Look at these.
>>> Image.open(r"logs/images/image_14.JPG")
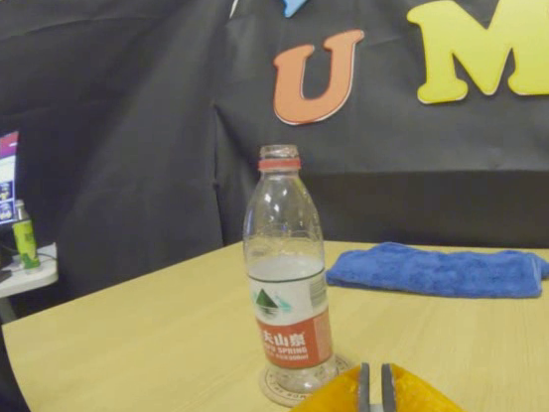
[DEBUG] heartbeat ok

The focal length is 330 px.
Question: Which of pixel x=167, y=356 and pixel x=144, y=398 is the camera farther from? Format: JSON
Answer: {"estimate": "pixel x=167, y=356"}

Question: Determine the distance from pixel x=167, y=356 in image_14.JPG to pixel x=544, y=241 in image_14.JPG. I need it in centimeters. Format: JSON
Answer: {"estimate_cm": 68.8}

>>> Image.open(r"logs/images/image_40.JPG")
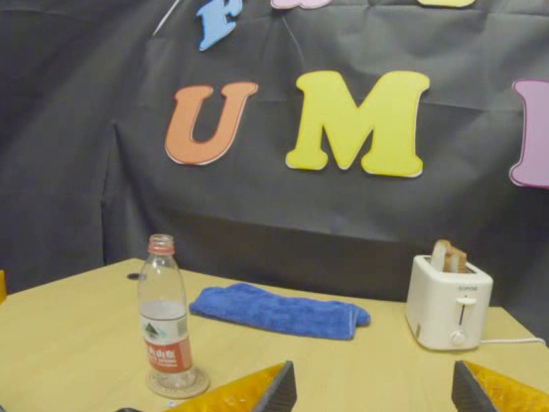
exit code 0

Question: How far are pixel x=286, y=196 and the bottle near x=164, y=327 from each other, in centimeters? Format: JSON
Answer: {"estimate_cm": 55.8}

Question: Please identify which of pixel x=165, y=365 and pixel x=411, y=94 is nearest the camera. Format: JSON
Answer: {"estimate": "pixel x=165, y=365"}

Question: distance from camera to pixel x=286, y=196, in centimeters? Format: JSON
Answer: {"estimate_cm": 84.1}

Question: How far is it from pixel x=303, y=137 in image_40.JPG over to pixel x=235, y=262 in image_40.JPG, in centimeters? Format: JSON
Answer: {"estimate_cm": 42.8}

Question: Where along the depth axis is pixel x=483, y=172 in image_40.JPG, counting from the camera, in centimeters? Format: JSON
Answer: {"estimate_cm": 61.1}

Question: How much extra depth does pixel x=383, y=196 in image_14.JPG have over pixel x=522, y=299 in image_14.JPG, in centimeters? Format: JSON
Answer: {"estimate_cm": 40.1}

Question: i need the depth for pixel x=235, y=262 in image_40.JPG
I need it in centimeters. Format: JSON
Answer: {"estimate_cm": 91.7}

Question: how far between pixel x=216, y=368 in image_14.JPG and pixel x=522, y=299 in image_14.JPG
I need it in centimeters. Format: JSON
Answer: {"estimate_cm": 40.5}

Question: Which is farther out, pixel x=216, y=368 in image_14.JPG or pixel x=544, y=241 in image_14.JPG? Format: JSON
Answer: {"estimate": "pixel x=544, y=241 in image_14.JPG"}

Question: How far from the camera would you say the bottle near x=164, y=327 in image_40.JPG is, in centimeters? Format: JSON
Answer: {"estimate_cm": 33.8}

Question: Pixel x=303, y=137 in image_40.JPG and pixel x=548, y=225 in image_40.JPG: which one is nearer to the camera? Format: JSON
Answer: {"estimate": "pixel x=548, y=225 in image_40.JPG"}

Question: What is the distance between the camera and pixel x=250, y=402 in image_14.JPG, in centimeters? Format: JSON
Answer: {"estimate_cm": 23.8}

